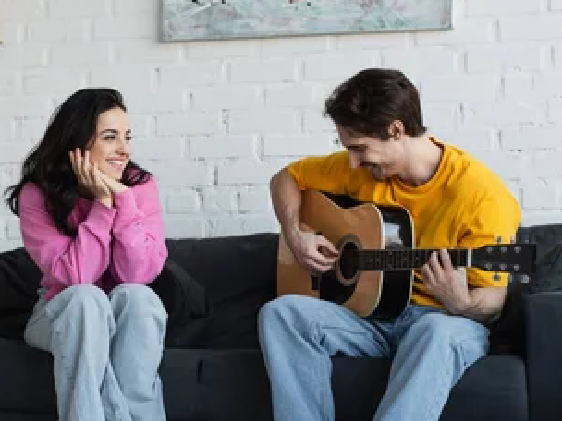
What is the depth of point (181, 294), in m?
3.64
